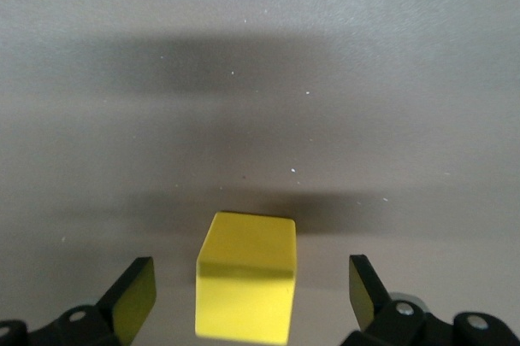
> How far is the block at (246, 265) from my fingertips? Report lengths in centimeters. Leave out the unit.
0.7
